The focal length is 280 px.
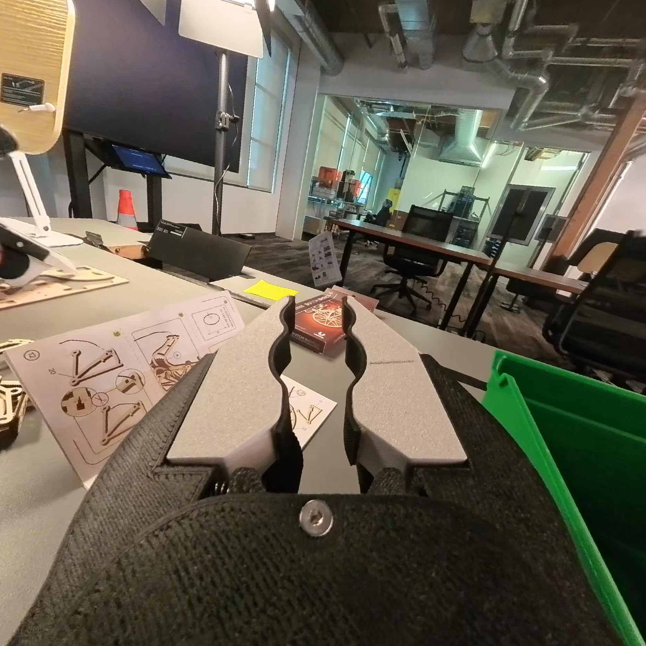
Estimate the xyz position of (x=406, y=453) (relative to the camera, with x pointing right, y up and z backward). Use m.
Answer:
(0.019, -0.030, -0.065)

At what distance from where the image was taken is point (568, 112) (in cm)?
394.9

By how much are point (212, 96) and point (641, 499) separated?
243.3 centimetres

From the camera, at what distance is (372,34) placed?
4116 mm

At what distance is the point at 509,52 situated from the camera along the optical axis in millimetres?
3296

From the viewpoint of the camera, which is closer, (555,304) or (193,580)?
(193,580)

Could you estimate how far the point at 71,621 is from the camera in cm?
3.9

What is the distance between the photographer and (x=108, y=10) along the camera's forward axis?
1219 millimetres

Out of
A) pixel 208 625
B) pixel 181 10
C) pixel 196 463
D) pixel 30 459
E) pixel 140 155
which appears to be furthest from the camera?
pixel 140 155

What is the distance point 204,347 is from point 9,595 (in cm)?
16.2

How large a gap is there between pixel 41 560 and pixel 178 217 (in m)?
3.863

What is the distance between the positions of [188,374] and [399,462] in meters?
0.065

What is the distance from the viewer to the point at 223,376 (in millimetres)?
86

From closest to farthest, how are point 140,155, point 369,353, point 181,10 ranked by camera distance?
point 369,353 → point 181,10 → point 140,155

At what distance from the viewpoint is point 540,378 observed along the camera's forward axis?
18.4 centimetres

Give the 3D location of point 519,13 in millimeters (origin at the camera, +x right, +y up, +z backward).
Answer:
(1870, 2952, -2726)

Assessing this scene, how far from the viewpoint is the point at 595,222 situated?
16.593ft

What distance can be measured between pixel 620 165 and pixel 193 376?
7.152m

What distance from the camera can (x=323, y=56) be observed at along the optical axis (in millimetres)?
4030

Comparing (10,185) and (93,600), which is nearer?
(93,600)

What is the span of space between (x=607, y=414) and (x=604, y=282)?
1784 mm

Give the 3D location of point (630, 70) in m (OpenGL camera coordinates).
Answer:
(3.364, 2.759, -3.146)

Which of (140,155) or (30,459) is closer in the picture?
(30,459)
